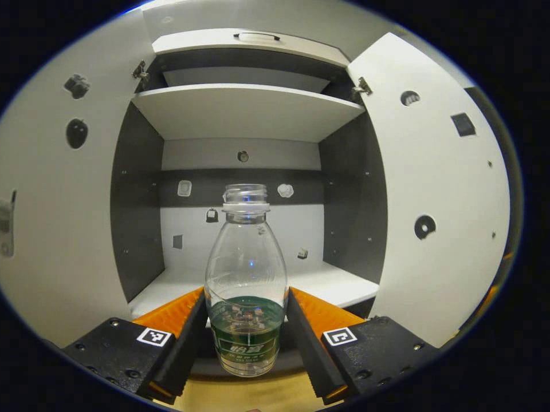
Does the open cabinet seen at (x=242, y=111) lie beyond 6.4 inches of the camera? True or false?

true

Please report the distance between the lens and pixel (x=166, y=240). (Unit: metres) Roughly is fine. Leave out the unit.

0.44

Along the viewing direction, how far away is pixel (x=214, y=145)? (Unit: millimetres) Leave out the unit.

488

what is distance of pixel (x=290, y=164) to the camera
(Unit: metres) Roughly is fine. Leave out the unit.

0.55

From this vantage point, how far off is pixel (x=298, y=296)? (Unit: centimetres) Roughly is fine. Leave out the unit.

13

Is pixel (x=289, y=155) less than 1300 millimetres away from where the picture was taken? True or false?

true

